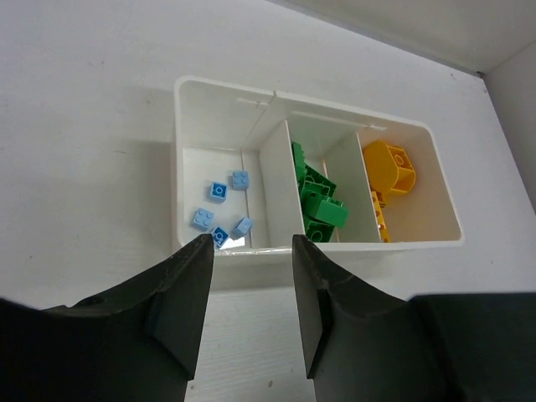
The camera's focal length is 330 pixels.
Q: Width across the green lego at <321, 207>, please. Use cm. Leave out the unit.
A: 2.4
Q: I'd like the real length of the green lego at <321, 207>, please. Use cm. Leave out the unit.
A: 4.2
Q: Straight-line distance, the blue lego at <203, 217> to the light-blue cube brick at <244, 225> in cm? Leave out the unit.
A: 4.0
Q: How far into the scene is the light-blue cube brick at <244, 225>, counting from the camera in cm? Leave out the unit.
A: 32.0
